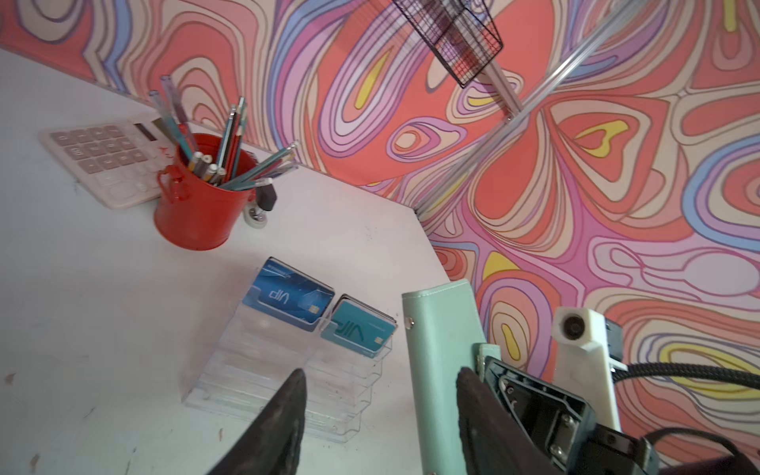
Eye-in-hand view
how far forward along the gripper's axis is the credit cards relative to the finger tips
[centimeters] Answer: 18.5 cm.
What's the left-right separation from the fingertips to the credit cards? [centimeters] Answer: Left by 10.6 cm.
